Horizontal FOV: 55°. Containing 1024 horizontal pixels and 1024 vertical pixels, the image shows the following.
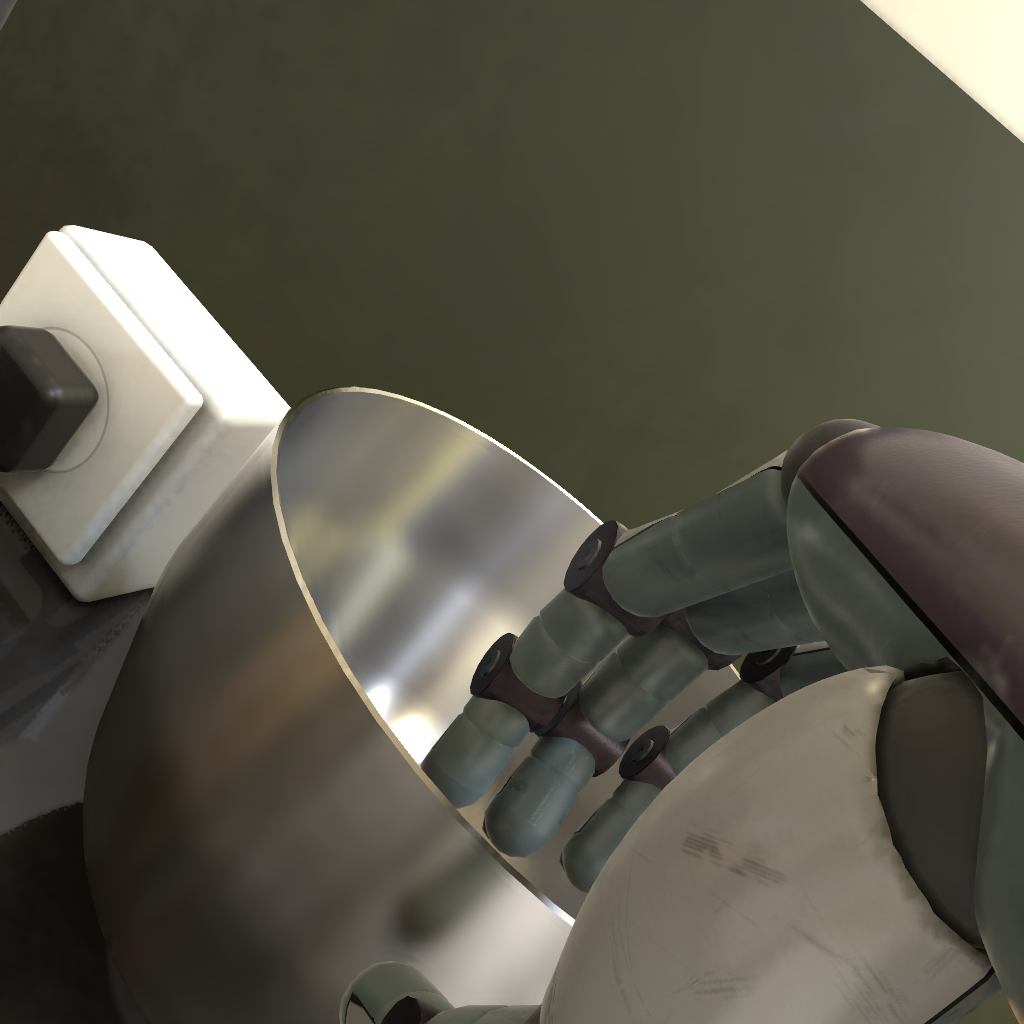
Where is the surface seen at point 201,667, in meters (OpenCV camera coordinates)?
(-0.064, 0.032, 0.201)

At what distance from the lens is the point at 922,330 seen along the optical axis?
77.6 centimetres

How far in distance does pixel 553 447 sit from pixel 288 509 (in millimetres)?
601

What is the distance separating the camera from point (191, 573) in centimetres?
22.0

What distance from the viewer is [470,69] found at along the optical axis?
2.941ft

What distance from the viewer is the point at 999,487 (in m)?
0.10

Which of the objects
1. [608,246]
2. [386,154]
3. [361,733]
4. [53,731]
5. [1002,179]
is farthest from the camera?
[386,154]

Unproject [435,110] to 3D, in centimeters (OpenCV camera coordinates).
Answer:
(-7.1, -37.5, 91.3)

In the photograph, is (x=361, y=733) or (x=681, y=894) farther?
(x=361, y=733)

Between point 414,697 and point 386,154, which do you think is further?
point 386,154

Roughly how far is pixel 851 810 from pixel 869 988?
14 millimetres

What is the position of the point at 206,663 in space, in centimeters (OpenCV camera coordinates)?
(-6.3, 3.1, 20.1)

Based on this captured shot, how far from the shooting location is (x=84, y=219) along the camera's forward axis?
107.7 centimetres

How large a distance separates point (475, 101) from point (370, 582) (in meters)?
0.68

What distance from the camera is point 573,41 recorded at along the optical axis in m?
0.86

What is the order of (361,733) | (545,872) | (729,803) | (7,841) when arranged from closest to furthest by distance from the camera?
1. (729,803)
2. (361,733)
3. (7,841)
4. (545,872)

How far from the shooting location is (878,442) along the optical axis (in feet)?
0.38

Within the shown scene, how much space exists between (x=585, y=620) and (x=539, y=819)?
0.04m

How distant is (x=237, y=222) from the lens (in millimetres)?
1004

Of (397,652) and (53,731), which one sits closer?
(53,731)

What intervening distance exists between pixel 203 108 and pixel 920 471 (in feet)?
3.47

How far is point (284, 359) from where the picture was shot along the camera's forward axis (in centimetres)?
99.8

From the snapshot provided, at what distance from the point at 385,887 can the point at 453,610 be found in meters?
0.20
